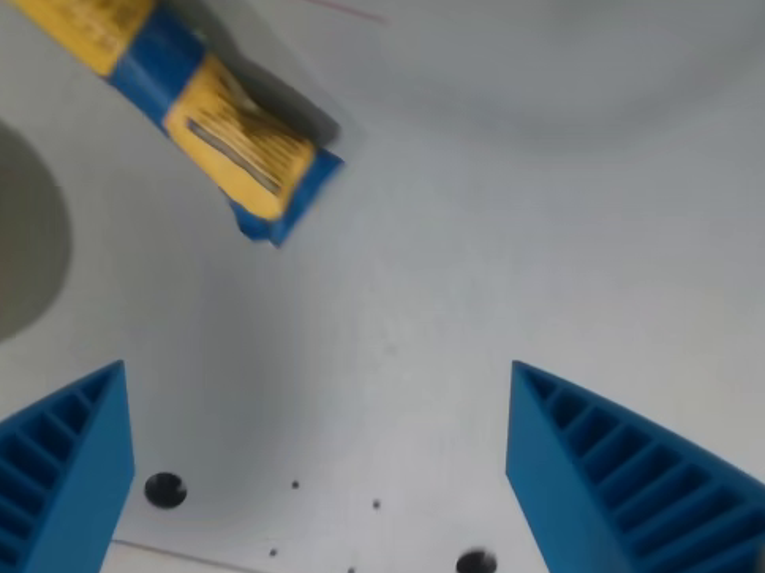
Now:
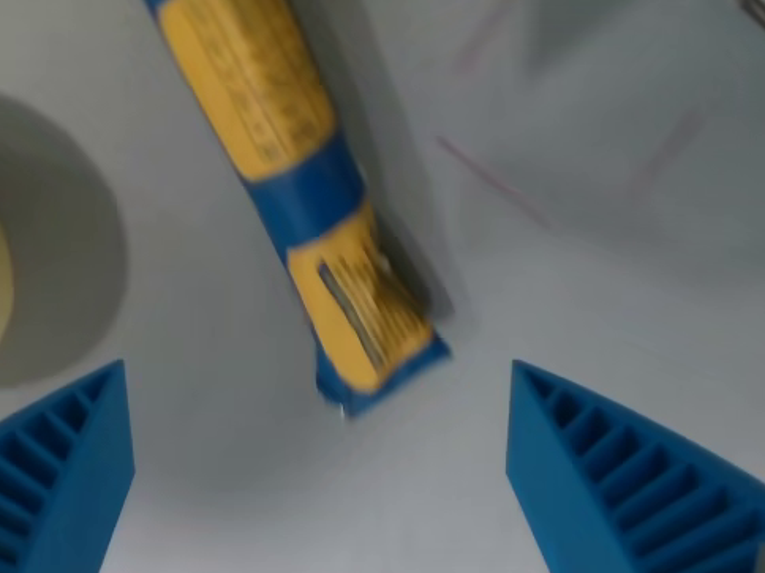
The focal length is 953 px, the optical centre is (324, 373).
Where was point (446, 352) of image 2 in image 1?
[339, 164]
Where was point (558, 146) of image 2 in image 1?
out of view
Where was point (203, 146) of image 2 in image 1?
[76, 71]
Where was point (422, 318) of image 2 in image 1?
[302, 140]
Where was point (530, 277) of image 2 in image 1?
[389, 72]
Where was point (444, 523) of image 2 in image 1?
[416, 321]
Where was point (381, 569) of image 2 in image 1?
[381, 381]
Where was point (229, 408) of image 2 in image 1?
[195, 286]
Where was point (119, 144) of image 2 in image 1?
[14, 97]
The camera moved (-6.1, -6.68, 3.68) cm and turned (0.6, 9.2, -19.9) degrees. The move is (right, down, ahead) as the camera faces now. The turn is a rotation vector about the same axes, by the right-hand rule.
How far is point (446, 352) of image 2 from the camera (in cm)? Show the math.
Same point in image 1: (339, 164)
Lens distortion: small
Corrected for the turn = (339, 164) rotated by (-0.6, -9.2, 19.9) degrees = (257, 165)
Parallax in x = 257 - 446 = -189 px
Pixels from centre = 257 - 324 = -67 px
Depth = (focal length * move right - pixels from centre * move ahead) / parallax = (953 * (-6.1) - (-67) * 3.68) / (-189) = (-5813.3 - (-246.56)) / (-189) = -5566.74 / (-189) = 29.5 cm
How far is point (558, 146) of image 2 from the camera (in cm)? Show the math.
Same point in image 1: out of view, so can't triangulate
Depth: about 28.4 cm
